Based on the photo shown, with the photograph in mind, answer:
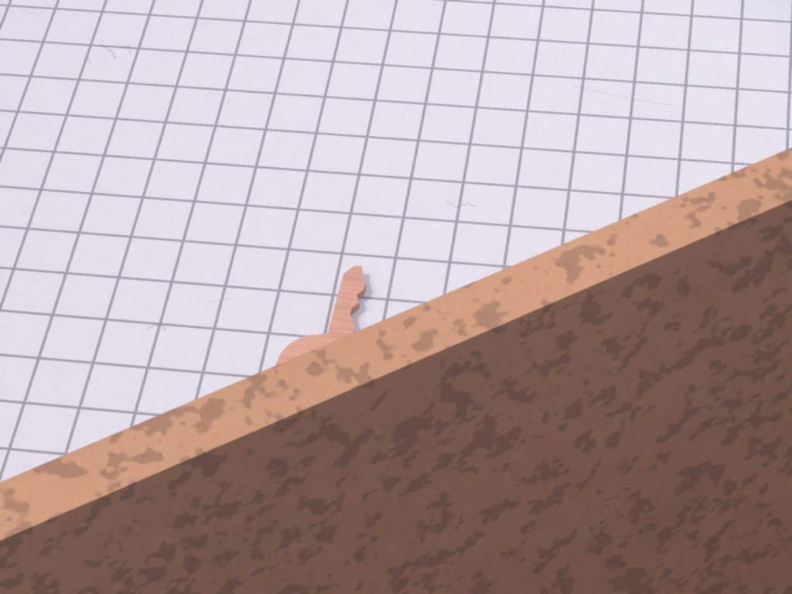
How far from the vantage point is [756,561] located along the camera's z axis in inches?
11.77

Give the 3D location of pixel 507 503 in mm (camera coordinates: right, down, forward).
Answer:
(14, 25, 256)

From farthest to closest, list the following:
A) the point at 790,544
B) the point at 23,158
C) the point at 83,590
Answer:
the point at 23,158 → the point at 790,544 → the point at 83,590

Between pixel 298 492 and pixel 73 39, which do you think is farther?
pixel 73 39

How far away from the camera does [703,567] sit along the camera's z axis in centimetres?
29.2

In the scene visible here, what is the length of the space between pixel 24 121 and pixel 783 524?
0.321 metres

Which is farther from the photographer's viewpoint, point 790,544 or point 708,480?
point 790,544

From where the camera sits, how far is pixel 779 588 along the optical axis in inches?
12.17

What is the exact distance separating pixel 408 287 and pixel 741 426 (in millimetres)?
255

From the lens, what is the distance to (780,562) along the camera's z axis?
11.93 inches

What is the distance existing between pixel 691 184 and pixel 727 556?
0.255 meters

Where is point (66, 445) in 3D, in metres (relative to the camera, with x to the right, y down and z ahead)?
(-0.078, 0.035, 0.494)

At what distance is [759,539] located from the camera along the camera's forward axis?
295 millimetres

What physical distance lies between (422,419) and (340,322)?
27.7cm

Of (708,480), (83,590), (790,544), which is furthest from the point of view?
(790,544)

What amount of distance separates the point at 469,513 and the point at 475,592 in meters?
0.019

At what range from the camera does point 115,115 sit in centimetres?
56.4

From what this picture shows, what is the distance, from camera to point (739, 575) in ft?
0.982

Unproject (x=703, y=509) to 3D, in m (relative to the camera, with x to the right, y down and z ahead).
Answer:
(0.041, 0.028, 0.280)

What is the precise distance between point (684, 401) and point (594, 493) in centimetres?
1.7

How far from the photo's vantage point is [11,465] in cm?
49.1

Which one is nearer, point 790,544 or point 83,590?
point 83,590

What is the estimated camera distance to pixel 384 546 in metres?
0.249
